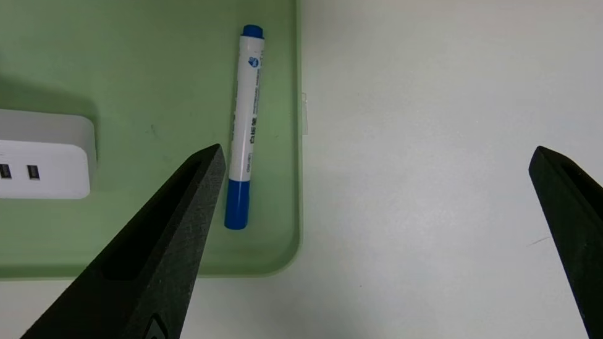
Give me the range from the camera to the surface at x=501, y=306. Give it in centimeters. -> 33.1 centimeters
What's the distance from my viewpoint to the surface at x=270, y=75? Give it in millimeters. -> 292 millimeters
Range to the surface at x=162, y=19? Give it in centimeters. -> 28.6 centimeters
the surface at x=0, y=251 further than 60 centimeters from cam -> No
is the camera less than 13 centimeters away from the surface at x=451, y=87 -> No
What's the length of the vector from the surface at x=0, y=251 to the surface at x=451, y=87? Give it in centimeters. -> 36.8 centimeters
